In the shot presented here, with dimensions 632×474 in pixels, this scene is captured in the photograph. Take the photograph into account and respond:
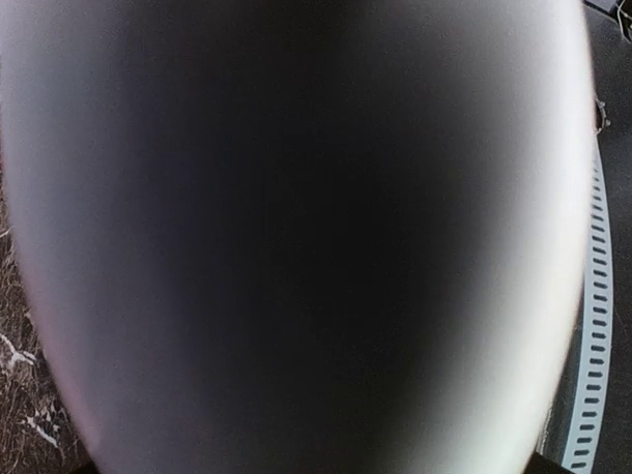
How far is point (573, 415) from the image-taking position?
204 mm

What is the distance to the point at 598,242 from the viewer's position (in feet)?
0.827

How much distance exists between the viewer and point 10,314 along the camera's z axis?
0.229m

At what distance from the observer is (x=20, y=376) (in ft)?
0.694

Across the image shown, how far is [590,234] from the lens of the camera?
25.4cm

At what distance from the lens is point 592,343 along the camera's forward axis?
223 millimetres

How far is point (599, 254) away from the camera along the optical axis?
24.9cm

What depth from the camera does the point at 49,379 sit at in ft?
0.700

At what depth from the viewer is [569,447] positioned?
0.195m
